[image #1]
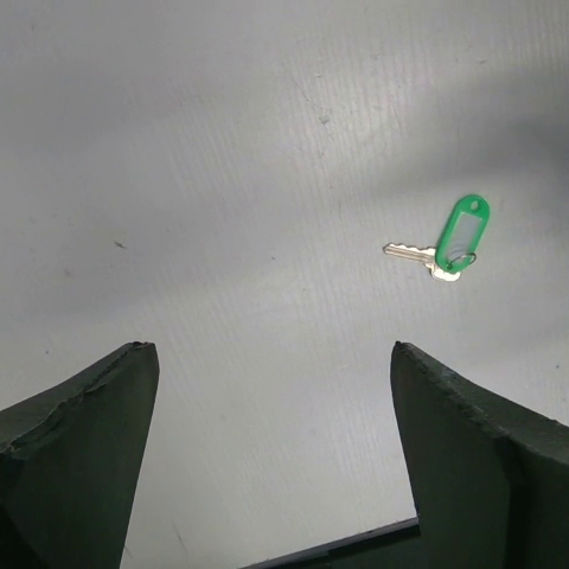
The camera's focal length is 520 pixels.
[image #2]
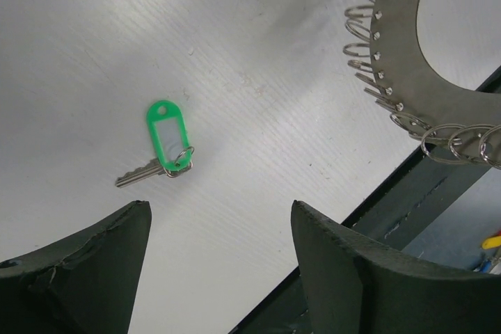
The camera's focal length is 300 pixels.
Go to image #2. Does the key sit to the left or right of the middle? Left
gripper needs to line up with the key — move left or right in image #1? Right
